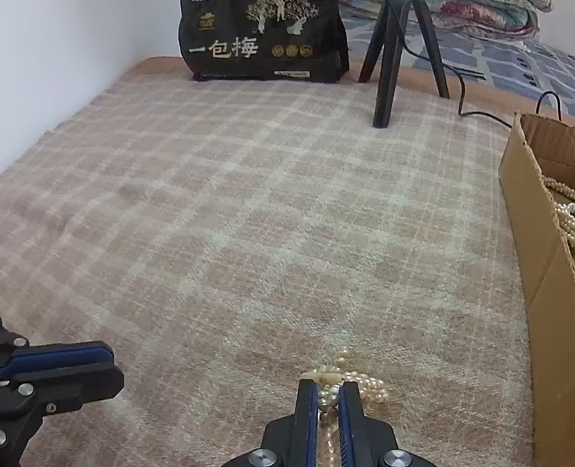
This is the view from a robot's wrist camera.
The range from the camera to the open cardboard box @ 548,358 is 12.2 cm.
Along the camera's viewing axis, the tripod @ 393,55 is 31.8 cm out.
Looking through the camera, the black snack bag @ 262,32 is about 41.7 cm away.
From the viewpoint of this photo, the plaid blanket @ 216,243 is 22.7 cm away.
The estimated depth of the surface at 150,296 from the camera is 20.2 cm.
